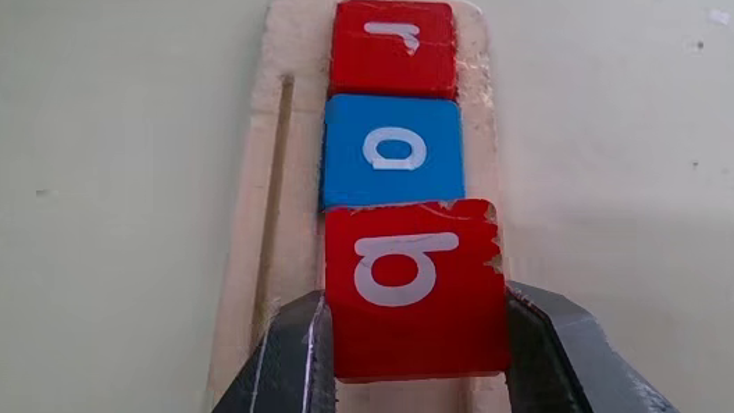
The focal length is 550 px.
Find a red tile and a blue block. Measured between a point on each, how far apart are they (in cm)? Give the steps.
Red tile: pixel (392, 46), depth ≈ 12.9 cm
Blue block: pixel (392, 148), depth ≈ 11.8 cm
Difference across the image ≈ 2.7 cm
Depth difference = 12.9 - 11.8 = 1.1 cm
Total distance = √(difference across the image² + depth difference²) = √(2.7² + 1.1²) = 2.9 cm
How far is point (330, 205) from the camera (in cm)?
11.2
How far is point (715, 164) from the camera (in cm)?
14.3
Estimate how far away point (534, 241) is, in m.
0.13
